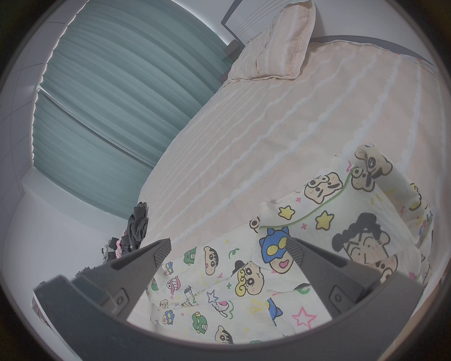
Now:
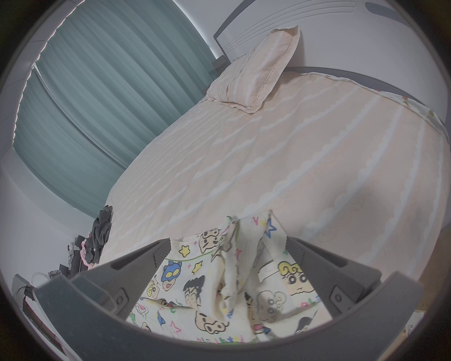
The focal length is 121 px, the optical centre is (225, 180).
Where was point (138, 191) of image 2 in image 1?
[176, 178]
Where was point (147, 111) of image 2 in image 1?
[167, 108]
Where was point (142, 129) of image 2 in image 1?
[165, 126]
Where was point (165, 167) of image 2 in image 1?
[205, 147]
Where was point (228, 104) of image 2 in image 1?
[259, 78]
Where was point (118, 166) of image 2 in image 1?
[146, 166]
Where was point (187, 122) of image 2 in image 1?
[215, 106]
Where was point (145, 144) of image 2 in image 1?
[171, 139]
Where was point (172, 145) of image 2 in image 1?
[205, 128]
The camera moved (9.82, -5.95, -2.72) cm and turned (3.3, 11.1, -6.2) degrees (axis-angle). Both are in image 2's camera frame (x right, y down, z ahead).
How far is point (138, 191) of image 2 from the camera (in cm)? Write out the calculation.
Same point in image 1: (176, 178)
Lens distortion: too large to triangulate
Estimated depth ≈ 51.3 cm
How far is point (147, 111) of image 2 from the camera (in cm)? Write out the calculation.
Same point in image 1: (167, 108)
Lens distortion: too large to triangulate
Estimated depth ≈ 112.1 cm
